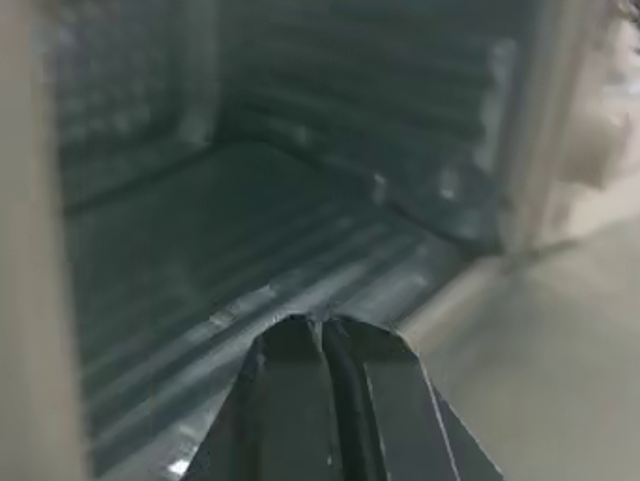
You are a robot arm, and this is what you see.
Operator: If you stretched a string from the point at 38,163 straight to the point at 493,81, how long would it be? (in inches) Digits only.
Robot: 9.9
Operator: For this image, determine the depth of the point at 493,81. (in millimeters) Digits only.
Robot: 325
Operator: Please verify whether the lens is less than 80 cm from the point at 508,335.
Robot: Yep
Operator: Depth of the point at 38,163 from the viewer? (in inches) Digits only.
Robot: 4.3
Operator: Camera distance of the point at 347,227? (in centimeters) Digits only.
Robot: 35.7
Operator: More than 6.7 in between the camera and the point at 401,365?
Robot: Nope
